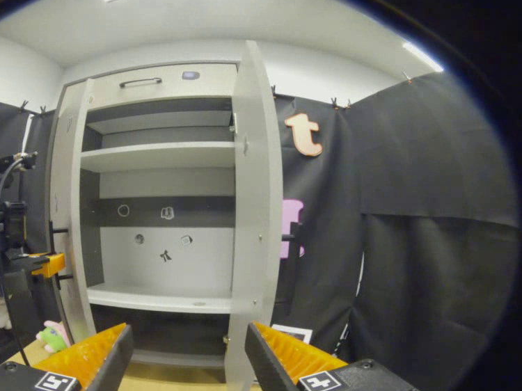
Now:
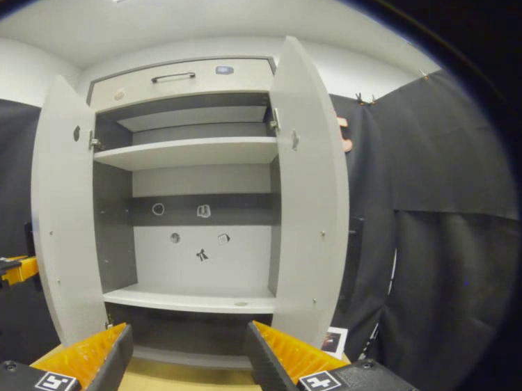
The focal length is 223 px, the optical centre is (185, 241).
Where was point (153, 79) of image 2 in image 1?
[121, 84]
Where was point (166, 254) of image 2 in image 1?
[131, 255]
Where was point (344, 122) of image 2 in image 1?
[315, 127]
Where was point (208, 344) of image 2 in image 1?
[171, 342]
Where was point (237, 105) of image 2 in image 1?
[202, 110]
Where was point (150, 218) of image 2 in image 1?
[116, 219]
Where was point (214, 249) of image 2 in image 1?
[177, 250]
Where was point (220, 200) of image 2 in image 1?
[183, 202]
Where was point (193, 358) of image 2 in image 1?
[157, 356]
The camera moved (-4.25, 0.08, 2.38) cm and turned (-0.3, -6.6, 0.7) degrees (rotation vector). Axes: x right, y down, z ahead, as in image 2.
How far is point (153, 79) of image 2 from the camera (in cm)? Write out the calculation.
In image 1: (121, 84)
Lens distortion: too large to triangulate
Estimated depth ≈ 43.9 cm
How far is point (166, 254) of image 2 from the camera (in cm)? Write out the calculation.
In image 1: (131, 255)
Lens distortion: small
Without the rotation = (131, 255) rotated by (0.3, 6.6, -0.7) degrees = (158, 254)
Shift in x = 158 − 166 = -8 px, too small to triangulate
Estimated depth ≈ 89.5 cm
